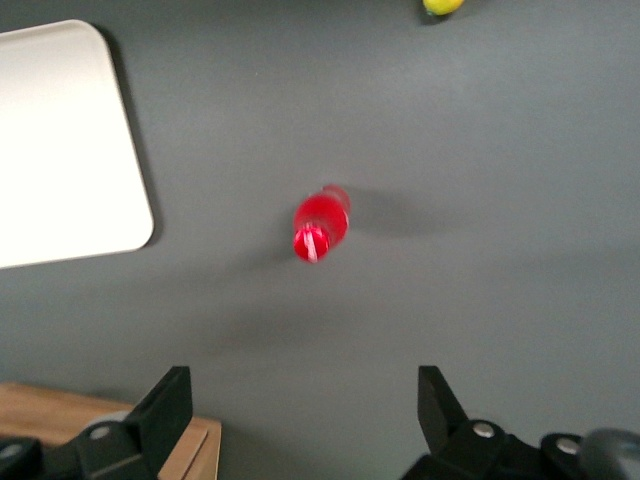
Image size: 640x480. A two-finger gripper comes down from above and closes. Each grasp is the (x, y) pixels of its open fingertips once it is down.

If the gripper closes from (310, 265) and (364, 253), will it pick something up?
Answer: No

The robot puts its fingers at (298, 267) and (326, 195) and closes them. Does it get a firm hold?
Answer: Yes

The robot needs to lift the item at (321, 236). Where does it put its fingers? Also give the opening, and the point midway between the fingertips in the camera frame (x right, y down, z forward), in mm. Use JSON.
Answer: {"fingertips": [[274, 227], [359, 237]], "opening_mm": 69, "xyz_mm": [-6, -6, 313]}

